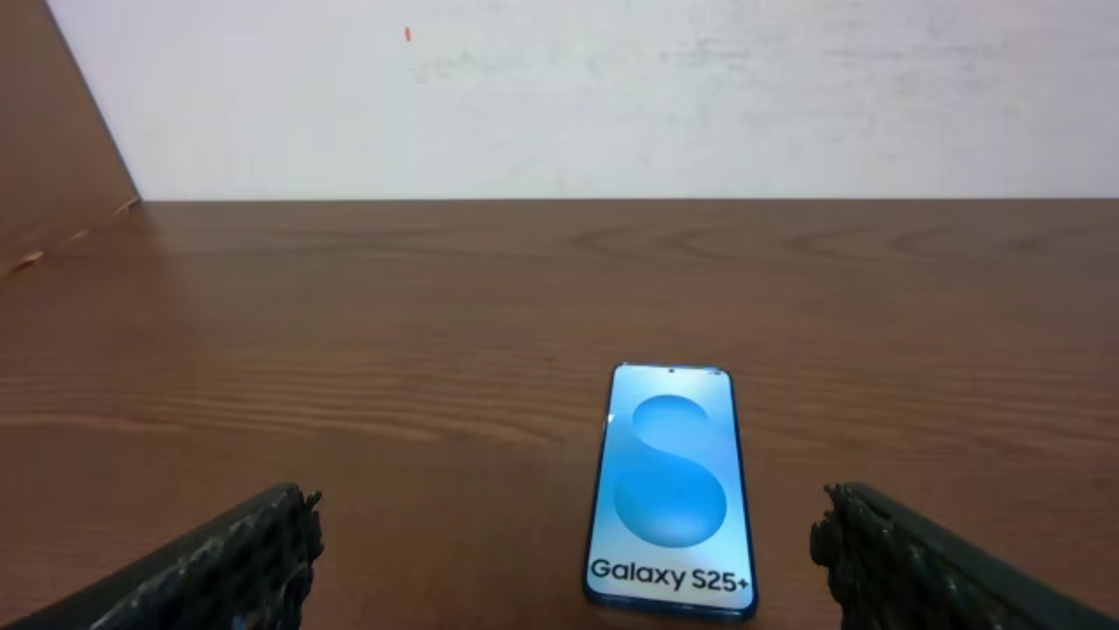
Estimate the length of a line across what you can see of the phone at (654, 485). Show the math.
True size ≈ 7.4 cm
Edges: (596, 480), (746, 495)
Size in pixels = √((746 - 596)² + (495 - 480)²) = 151 px
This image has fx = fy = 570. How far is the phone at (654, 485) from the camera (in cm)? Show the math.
Depth = focal length × true size / size in pixels = 570 × 7.4 / 151 = 27.9 cm
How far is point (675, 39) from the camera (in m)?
0.521
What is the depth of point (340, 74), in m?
0.558
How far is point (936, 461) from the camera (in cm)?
30.4
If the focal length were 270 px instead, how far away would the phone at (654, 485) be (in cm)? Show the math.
Depth = focal length × true size / size in pixels = 270 × 7.4 / 151 = 13.2 cm
